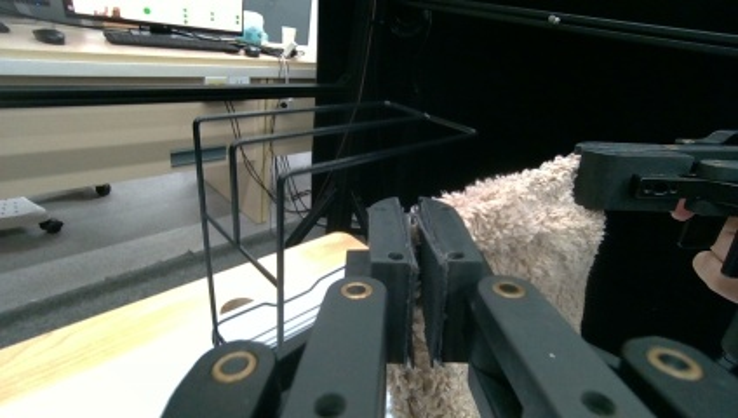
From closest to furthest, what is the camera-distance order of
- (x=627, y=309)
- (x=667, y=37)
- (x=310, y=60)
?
(x=667, y=37) < (x=627, y=309) < (x=310, y=60)

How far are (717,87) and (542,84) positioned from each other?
397 millimetres

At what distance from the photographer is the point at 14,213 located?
4.569 ft

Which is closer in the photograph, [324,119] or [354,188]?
[324,119]

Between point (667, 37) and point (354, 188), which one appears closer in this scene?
point (667, 37)

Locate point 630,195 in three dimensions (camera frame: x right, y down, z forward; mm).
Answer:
(105, -5, 150)

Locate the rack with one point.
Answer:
[288, 175]

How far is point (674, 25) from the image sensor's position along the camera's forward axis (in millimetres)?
840

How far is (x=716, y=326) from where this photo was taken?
100.9 centimetres

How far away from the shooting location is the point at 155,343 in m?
0.397

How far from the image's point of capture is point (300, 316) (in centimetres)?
46.6

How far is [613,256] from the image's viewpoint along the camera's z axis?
3.748 ft

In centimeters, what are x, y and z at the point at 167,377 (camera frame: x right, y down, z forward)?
(-19.7, 16.4, 36.7)

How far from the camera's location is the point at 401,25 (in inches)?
52.61

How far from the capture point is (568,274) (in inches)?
6.72

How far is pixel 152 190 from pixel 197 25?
0.848 metres

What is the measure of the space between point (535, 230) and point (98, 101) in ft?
3.329

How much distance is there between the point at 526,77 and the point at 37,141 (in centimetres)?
145.7
